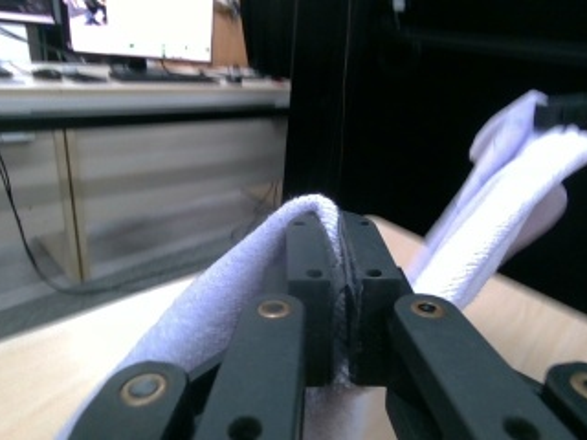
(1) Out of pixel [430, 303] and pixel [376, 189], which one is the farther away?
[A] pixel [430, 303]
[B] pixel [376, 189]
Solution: [B]
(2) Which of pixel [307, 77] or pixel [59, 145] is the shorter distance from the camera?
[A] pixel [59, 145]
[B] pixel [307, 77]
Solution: [A]
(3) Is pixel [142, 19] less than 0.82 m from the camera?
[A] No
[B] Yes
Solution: [A]
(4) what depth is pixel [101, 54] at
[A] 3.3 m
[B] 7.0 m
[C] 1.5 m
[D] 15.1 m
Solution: [C]
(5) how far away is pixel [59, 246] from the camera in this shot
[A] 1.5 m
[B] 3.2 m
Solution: [A]
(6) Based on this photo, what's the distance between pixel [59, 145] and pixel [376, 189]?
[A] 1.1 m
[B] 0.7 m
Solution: [A]
